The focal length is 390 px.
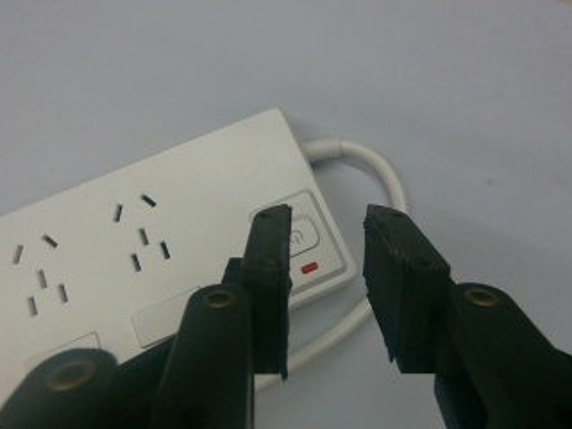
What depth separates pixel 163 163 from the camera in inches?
6.71

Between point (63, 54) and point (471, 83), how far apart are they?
21.9 centimetres

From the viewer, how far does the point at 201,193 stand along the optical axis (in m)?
0.166

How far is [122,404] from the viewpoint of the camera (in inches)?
2.43

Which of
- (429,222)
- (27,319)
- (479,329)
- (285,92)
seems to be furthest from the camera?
(285,92)

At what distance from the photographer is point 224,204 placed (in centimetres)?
16.4

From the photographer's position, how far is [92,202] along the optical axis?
167mm

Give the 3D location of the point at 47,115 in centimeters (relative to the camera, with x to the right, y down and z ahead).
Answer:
(-12.5, -5.2, 20.5)

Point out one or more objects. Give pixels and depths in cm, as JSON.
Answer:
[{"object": "glossy white power strip", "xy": [120, 269], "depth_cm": 15.9}]

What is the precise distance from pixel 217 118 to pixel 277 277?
0.141 metres

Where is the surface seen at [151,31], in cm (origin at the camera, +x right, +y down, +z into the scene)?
(-7.5, -10.2, 21.6)

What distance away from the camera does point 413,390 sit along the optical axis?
0.165 meters

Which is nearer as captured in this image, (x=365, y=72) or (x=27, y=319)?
(x=27, y=319)

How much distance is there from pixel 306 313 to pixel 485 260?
0.086 metres

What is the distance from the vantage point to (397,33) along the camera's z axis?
0.208m

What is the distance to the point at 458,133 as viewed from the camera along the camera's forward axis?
7.57 inches

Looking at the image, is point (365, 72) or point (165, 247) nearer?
point (165, 247)

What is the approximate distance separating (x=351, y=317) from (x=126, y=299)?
9.1 cm
